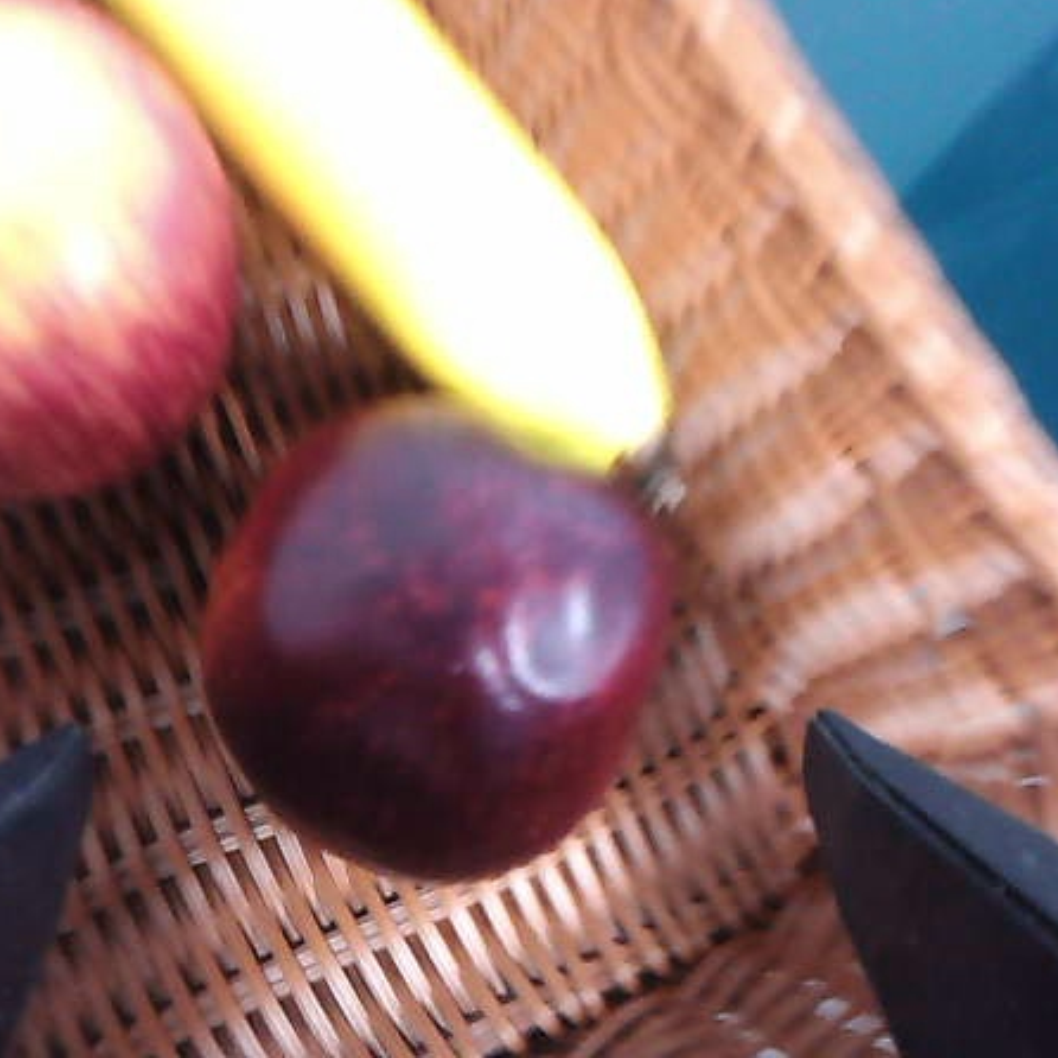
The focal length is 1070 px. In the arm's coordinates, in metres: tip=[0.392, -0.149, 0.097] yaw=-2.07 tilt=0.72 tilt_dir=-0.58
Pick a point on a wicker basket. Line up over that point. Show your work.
Wicker basket: at (859, 397)
Spot straight below the gripper: (460, 749)
Offset right in the picture ≈ 0.059 m
Offset up in the picture ≈ 0.051 m
Picture right, in the arm's axes = (cos(yaw), sin(yaw)) = (cos(-2.07), sin(-2.07)) = (-0.479, -0.878)
Picture up, in the arm's axes = (-sin(yaw), cos(yaw)) = (0.878, -0.479)
Move = offset right × picture right + offset up × picture up = 0.059 × (-0.479, -0.878) + 0.051 × (0.878, -0.479) = (0.017, -0.076) m
New position = tip + move = (0.392, -0.149) + (0.017, -0.076) = (0.409, -0.225) m
Length of the move = √(0.017² + (-0.076)²) = 0.078 m
Lined up before moving (within 0.02 m)? 0.078 ≥ 0.02, so no
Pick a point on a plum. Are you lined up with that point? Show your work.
Plum: at (435, 634)
Spot straight below the gripper: (460, 749)
Offset right in the picture ≈ -0.003 m
Offset up in the picture ≈ 0.012 m
Picture right, in the arm's axes = (cos(yaw), sin(yaw)) = (cos(-2.07), sin(-2.07)) = (-0.479, -0.878)
Picture up, in the arm's axes = (-sin(yaw), cos(yaw)) = (0.878, -0.479)
Move = offset right × picture right + offset up × picture up = -0.003 × (-0.479, -0.878) + 0.012 × (0.878, -0.479) = (0.012, -0.003) m
New position = tip + move = (0.392, -0.149) + (0.012, -0.003) = (0.404, -0.152) m
Length of the move = √(0.012² + (-0.003)²) = 0.012 m
Lined up (within 0.02 m)? 0.012 < 0.02, so yes
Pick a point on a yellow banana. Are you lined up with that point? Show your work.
Yellow banana: at (385, 183)
Spot straight below the gripper: (460, 749)
Offset right in the picture ≈ -0.010 m
Offset up in the picture ≈ 0.083 m
Picture right, in the arm's axes = (cos(yaw), sin(yaw)) = (cos(-2.07), sin(-2.07)) = (-0.479, -0.878)
Picture up, in the arm's axes = (-sin(yaw), cos(yaw)) = (0.878, -0.479)
Move = offset right × picture right + offset up × picture up = -0.010 × (-0.479, -0.878) + 0.083 × (0.878, -0.479) = (0.078, -0.031) m
New position = tip + move = (0.392, -0.149) + (0.078, -0.031) = (0.470, -0.180) m
Length of the move = √(0.078² + (-0.031)²) = 0.084 m
Lined up (within 0.02 m)? 0.084 ≥ 0.02, so no
